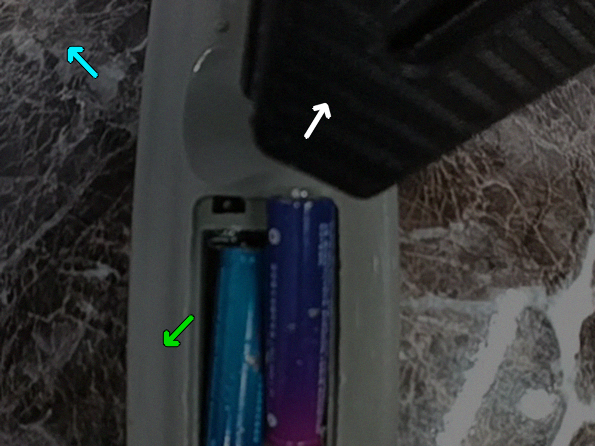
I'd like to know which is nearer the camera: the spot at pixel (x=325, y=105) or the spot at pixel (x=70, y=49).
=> the spot at pixel (x=325, y=105)
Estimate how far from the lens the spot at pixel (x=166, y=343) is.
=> about 0.081 m
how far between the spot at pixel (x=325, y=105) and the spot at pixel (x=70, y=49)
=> about 0.105 m
